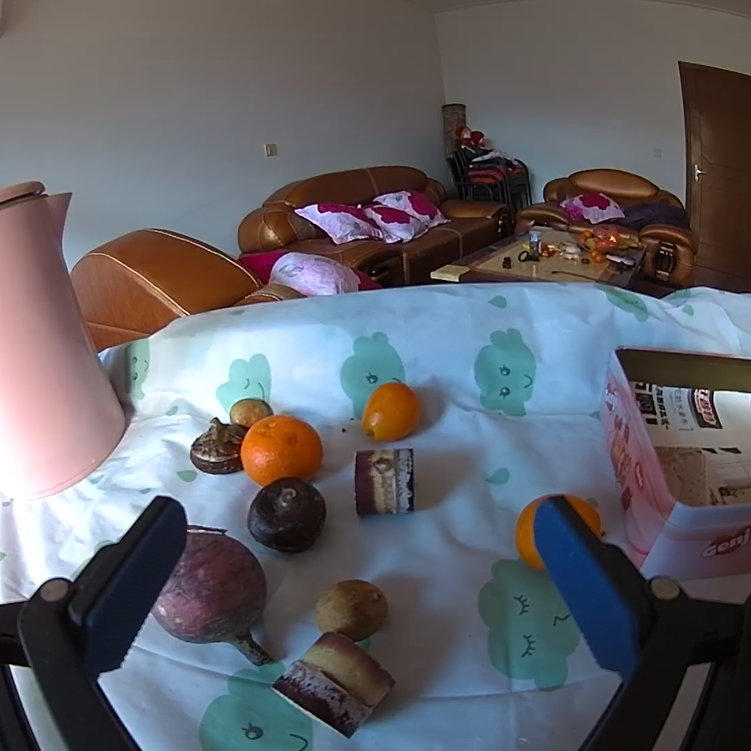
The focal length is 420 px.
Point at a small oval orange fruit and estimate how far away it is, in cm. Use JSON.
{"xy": [389, 411], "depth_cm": 25.3}
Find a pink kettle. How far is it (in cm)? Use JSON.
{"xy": [8, 351], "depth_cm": 20.5}
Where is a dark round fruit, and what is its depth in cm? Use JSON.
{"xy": [287, 513], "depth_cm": 19.1}
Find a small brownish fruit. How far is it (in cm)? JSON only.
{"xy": [352, 609], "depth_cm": 14.2}
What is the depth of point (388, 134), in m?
3.303
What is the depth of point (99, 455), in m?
0.272
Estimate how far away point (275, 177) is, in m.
2.583
